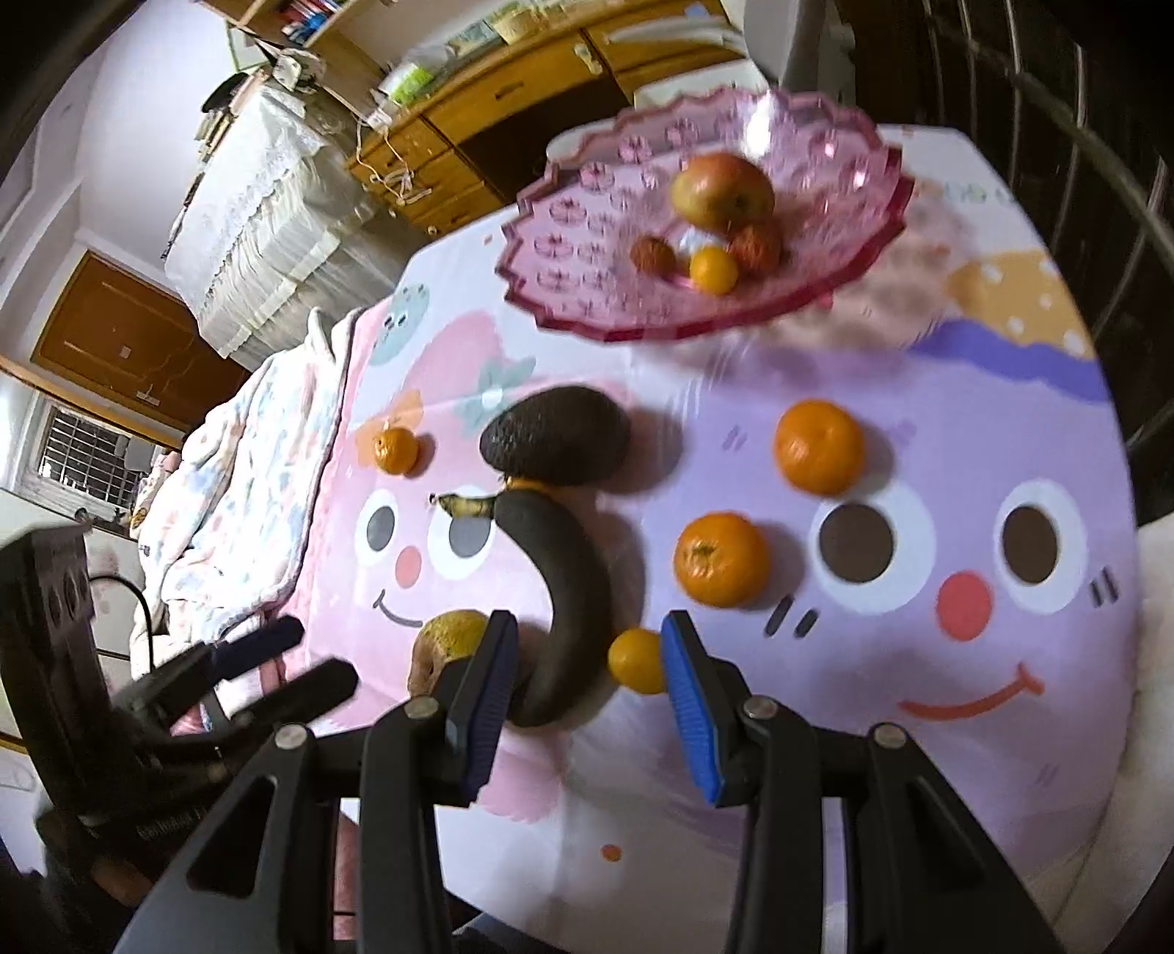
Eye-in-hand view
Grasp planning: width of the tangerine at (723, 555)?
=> 1.7 in
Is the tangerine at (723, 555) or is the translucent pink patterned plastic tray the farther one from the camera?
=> The translucent pink patterned plastic tray
